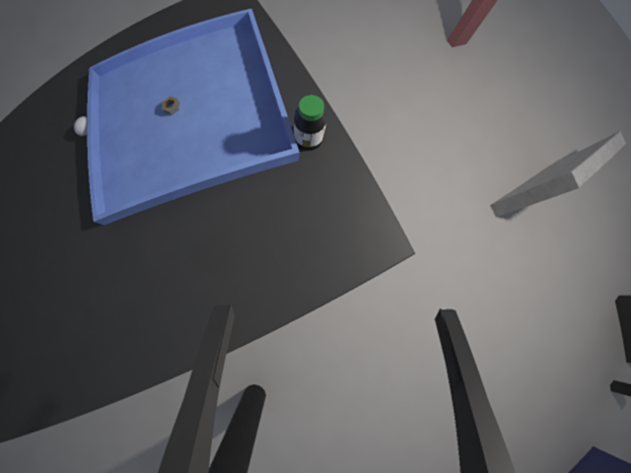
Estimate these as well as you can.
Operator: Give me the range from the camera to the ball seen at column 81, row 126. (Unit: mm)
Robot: 398 millimeters
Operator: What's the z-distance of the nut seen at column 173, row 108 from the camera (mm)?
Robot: 425 millimeters
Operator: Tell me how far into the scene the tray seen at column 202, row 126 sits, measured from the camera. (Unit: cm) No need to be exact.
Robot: 44 centimeters
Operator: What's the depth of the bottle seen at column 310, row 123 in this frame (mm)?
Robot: 370 millimeters
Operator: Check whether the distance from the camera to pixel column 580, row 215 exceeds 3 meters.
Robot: No
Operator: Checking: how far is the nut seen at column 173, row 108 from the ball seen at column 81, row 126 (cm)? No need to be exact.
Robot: 17 centimeters
